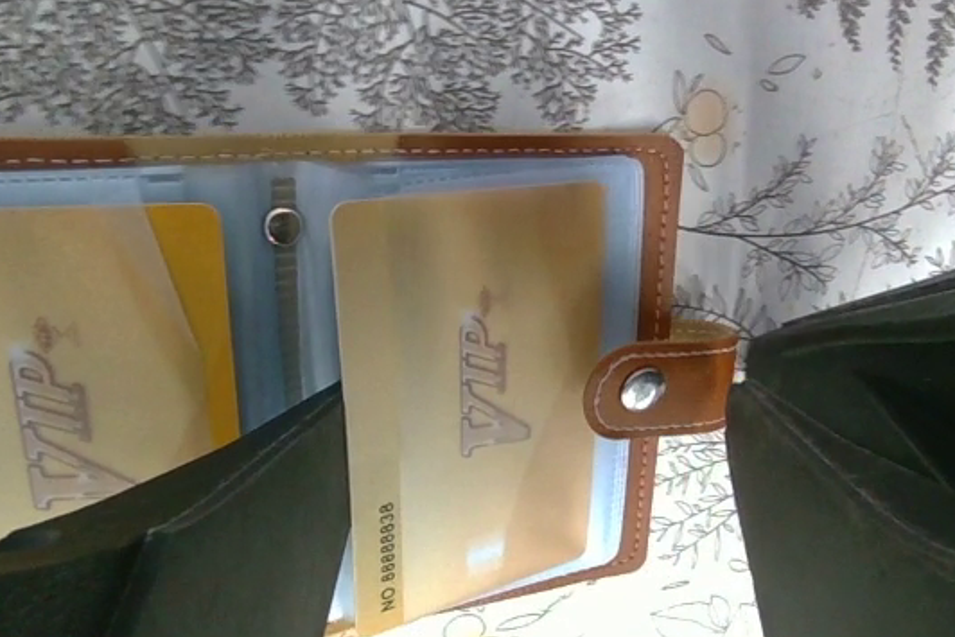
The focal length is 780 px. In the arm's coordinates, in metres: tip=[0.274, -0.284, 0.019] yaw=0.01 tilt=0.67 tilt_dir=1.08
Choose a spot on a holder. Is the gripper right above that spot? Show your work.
Holder: pixel (668, 237)
Going straight down, the gripper lands at: (541, 388)
Offset right in the picture ≈ 0.033 m
Offset up in the picture ≈ 0.025 m
Picture right, in the arm's axes = (cos(yaw), sin(yaw)) = (cos(0.01), sin(0.01)) = (1.000, 0.010)
Picture up, in the arm's axes = (-sin(yaw), cos(yaw)) = (-0.010, 1.000)
Move = offset right × picture right + offset up × picture up = 0.033 × (1.000, 0.010) + 0.025 × (-0.010, 1.000) = (0.033, 0.025) m
Target = tip + move = (0.274, -0.284) + (0.033, 0.025) = (0.307, -0.259) m
Length of the move = √(0.033² + 0.025²) = 0.041 m
Lined up (within 0.02 m)? 0.041 ≥ 0.02, so no
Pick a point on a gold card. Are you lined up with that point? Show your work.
Gold card: pixel (467, 347)
Going straight down, the gripper lands at: (541, 388)
Offset right in the picture ≈ -0.015 m
Offset up in the picture ≈ 0.011 m
Picture right, in the arm's axes = (cos(yaw), sin(yaw)) = (cos(0.01), sin(0.01)) = (1.000, 0.010)
Picture up, in the arm's axes = (-sin(yaw), cos(yaw)) = (-0.010, 1.000)
Move = offset right × picture right + offset up × picture up = -0.015 × (1.000, 0.010) + 0.011 × (-0.010, 1.000) = (-0.015, 0.011) m
Target = tip + move = (0.274, -0.284) + (-0.015, 0.011) = (0.259, -0.273) m
Length of the move = √((-0.015)² + 0.011²) = 0.019 m
Lined up (within 0.02 m)? 0.019 < 0.02, so yes
